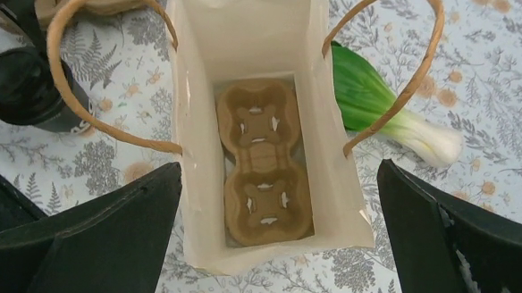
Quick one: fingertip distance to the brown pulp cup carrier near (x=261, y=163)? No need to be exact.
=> 30 cm
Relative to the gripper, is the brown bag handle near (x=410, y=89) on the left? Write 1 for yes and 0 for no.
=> 0
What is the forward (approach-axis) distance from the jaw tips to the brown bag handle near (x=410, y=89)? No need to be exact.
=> 3 cm
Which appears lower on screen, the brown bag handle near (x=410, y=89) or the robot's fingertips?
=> the robot's fingertips
